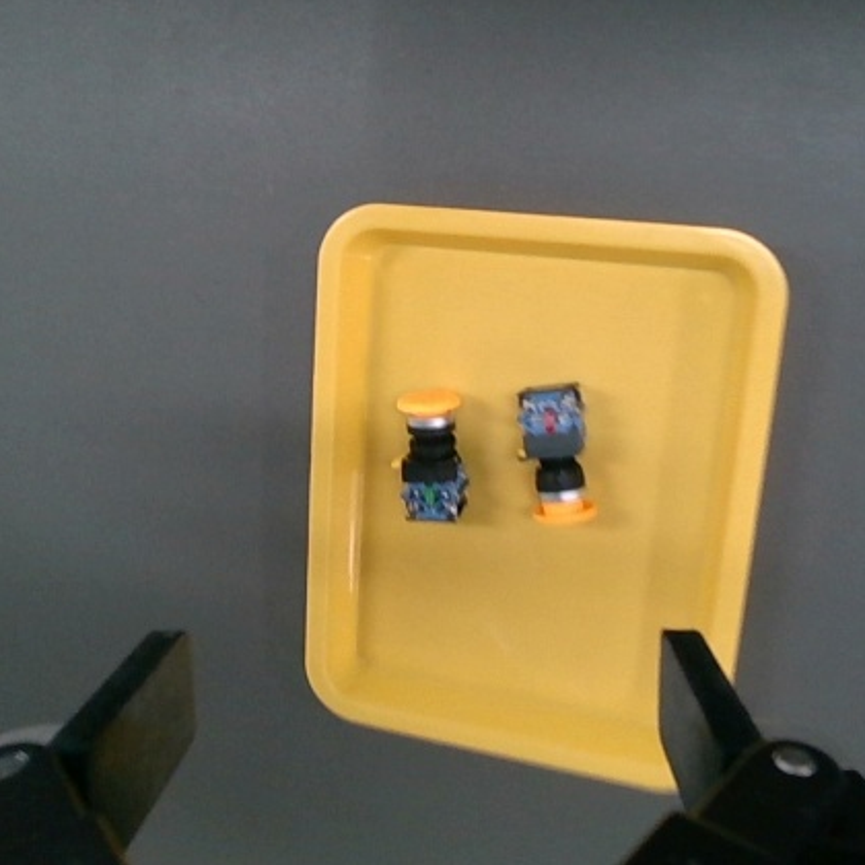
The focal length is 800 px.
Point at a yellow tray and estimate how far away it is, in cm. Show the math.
Location: (495, 633)
Endpoints: (494, 753), (561, 217)
Size in pixels = sqrt((561 - 494)^2 + (753 - 217)^2) = 540 px
Physical size ≈ 33.5 cm
Depth = focal length * physical size / size in pixels = 800 * 33.5 / 540 = 49.6 cm
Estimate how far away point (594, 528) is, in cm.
48.9
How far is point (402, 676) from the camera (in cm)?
53.6
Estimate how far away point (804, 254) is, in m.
0.437
